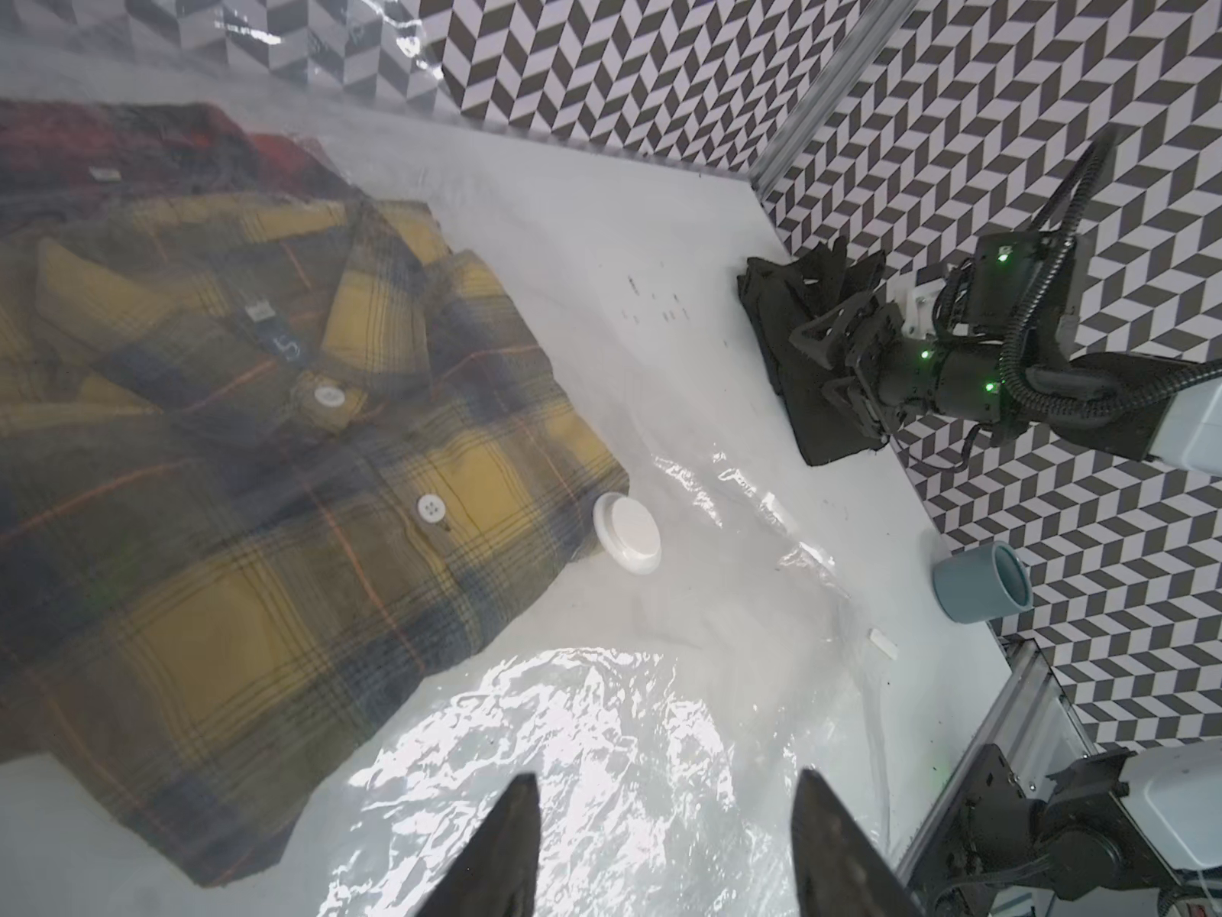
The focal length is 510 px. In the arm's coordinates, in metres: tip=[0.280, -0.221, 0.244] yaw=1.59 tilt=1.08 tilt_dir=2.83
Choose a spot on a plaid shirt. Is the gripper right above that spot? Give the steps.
Plaid shirt: at (177, 396)
Spot straight below the gripper: (393, 779)
Error right in the picture: about -0.131 m
Error up in the picture: about 0.142 m
Picture right, in the arm's axes = (cos(yaw), sin(yaw)) = (cos(1.59), sin(1.59)) = (-0.019, 1.000)
Picture up, in the arm's axes = (-sin(yaw), cos(yaw)) = (-1.000, -0.019)
Move = error right * picture right + error up * picture up = -0.131 * (-0.019, 1.000) + 0.142 * (-1.000, -0.019) = (-0.140, -0.134) m
Target = tip + move = (0.280, -0.221) + (-0.140, -0.134) = (0.140, -0.355) m
Length of the move = sqrt((-0.140)^2 + (-0.134)^2) = 0.194 m
Lined up (within 0.02 m)? 0.194 >= 0.02, so no
